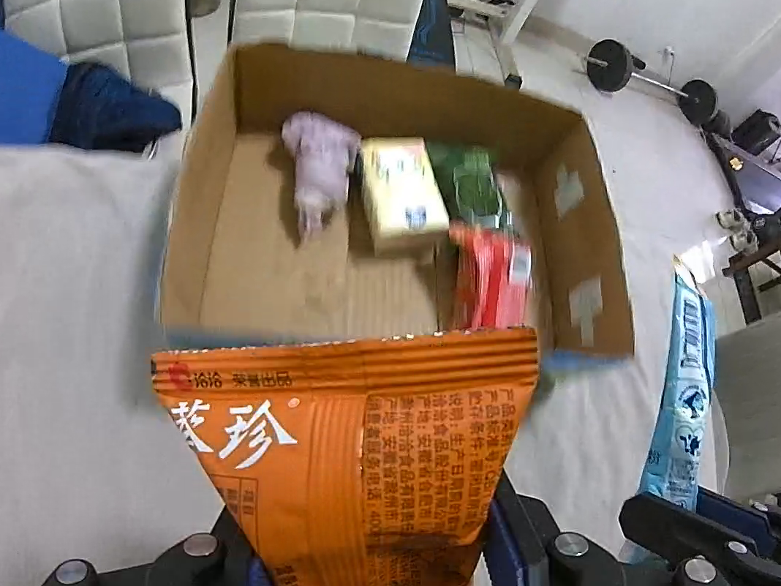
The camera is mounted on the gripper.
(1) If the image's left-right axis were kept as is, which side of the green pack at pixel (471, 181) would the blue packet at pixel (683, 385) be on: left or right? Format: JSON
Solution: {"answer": "right"}
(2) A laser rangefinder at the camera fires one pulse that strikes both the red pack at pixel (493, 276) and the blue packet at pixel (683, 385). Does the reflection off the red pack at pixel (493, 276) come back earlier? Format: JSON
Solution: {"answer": "no"}
